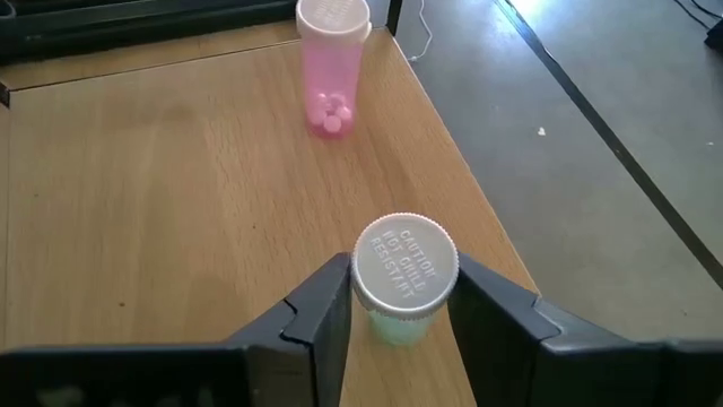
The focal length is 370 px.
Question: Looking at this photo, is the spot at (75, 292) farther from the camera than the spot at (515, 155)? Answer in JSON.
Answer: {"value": false}

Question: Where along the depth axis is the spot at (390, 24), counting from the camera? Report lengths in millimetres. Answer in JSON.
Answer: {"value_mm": 215}

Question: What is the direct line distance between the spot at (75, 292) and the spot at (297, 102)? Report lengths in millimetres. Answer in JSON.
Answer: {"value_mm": 128}

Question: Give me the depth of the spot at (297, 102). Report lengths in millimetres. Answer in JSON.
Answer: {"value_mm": 196}

